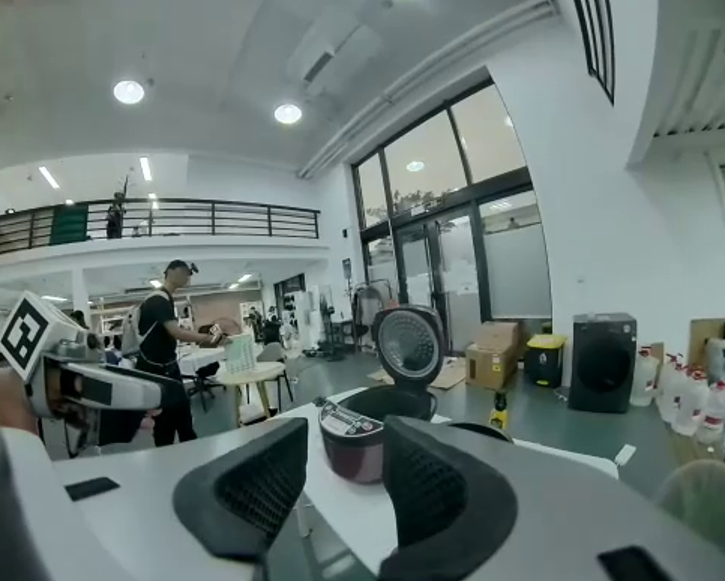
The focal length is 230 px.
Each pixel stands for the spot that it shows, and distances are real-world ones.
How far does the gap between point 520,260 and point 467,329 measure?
1.31 m

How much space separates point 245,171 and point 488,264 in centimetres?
502.3

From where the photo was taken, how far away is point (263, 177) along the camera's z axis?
15.014ft

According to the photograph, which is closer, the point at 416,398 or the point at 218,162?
the point at 416,398

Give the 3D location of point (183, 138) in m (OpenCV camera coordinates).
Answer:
(-3.297, -2.943, 3.138)

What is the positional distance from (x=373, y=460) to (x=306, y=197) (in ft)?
18.88

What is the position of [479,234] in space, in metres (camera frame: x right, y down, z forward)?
(1.765, -0.847, 3.221)

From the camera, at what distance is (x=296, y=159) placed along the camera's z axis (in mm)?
4953

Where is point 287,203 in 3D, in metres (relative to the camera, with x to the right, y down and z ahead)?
(-1.718, -2.043, 4.961)

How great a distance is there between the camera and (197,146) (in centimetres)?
343.2

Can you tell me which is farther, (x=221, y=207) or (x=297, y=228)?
(x=297, y=228)

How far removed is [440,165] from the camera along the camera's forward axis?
3559 millimetres

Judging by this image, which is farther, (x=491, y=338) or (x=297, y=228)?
(x=297, y=228)

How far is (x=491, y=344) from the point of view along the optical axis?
103.34 inches

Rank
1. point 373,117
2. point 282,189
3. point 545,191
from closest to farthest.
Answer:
point 545,191
point 373,117
point 282,189

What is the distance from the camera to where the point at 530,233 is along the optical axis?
269.5cm

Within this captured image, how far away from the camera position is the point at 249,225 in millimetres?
4330

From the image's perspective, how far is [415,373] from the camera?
0.73m

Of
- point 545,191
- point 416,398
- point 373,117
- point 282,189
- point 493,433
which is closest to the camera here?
point 493,433

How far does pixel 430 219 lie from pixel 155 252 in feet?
15.57

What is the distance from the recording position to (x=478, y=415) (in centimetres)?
191.8

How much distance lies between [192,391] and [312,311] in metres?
3.10

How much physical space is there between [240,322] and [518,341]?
5643 millimetres
